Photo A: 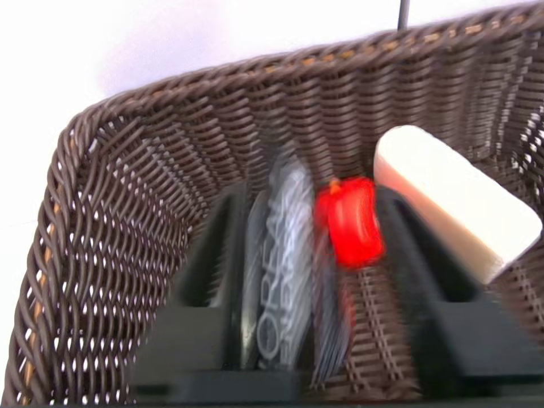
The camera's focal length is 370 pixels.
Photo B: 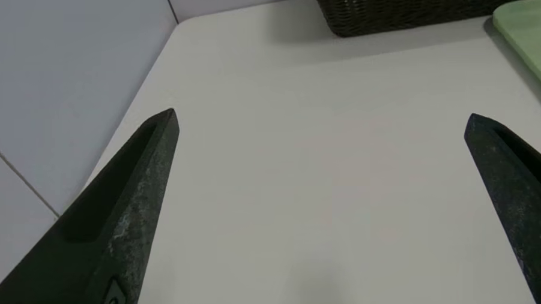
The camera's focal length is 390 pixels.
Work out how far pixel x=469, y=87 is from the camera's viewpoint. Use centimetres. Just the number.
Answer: 34.5
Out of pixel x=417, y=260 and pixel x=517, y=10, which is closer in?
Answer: pixel x=417, y=260
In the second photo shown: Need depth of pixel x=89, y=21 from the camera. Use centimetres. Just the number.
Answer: 41.6
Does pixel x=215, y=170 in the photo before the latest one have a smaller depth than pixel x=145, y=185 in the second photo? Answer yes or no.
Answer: no
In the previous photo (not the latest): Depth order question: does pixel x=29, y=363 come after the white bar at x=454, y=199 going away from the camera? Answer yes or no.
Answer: no
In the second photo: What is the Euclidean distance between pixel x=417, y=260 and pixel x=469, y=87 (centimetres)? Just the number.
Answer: 18.5
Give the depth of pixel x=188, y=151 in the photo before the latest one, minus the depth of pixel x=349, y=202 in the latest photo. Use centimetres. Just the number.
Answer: -7.2
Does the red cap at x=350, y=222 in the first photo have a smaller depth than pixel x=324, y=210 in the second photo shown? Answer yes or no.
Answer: yes
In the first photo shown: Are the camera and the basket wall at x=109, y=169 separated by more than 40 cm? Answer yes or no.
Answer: no
